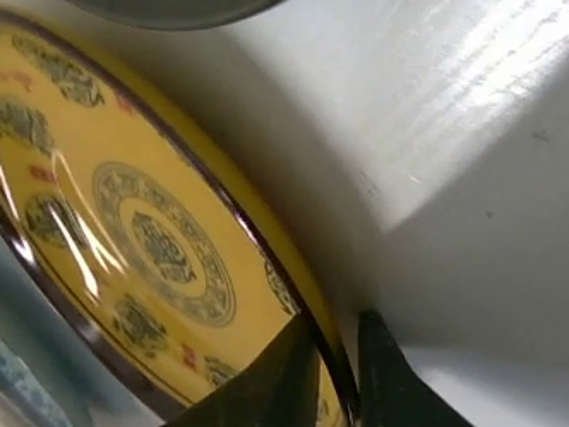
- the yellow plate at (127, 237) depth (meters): 0.20
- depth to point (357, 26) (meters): 0.10
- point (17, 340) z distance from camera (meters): 0.31
